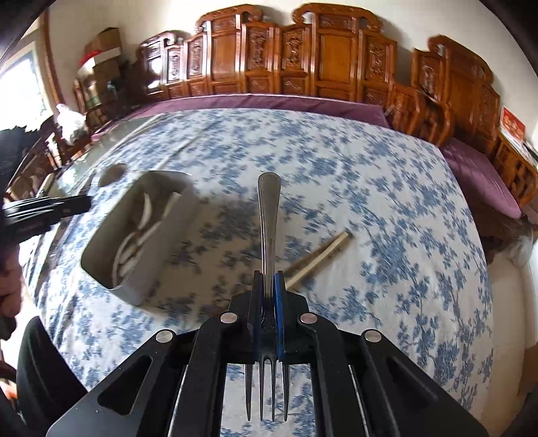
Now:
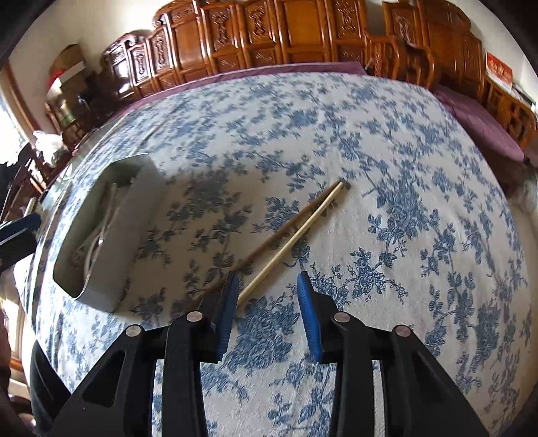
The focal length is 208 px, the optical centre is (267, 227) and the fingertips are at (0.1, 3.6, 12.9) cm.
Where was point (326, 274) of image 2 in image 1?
[324, 301]
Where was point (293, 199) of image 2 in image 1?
[307, 240]
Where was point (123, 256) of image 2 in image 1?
[156, 259]
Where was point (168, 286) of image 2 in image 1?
[197, 292]
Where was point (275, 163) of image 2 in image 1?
[296, 206]
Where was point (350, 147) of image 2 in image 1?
[358, 202]
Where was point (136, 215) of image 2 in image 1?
[171, 226]
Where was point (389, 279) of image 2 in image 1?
[369, 311]
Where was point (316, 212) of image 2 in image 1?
[323, 254]
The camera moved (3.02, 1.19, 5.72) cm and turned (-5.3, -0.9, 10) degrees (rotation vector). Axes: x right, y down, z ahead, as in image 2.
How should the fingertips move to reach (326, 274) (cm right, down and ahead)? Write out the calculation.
Same point in image 1: (324, 301)
Lens distortion: too large to triangulate
Estimated depth ≈ 16.5 cm
Right of the camera ≈ 4.9 cm
Down from the camera ≈ 4.0 cm
Offset = (right, down, depth) − fingertips = (4.9, 4.0, 16.5) − (0.1, 3.6, 12.9) = (4.8, 0.4, 3.6) cm
Is that point where the fingertips would close? no
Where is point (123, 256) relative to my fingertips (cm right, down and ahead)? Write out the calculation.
Same point in image 1: (156, 259)
Lens distortion: too large to triangulate
Estimated depth ≈ 19.0 cm
Right of the camera ≈ -16.1 cm
Down from the camera ≈ 3.3 cm
Offset = (right, down, depth) − fingertips = (-16.1, 3.3, 19.0) − (0.1, 3.6, 12.9) = (-16.2, -0.3, 6.1) cm
Is that point where the fingertips would close? no
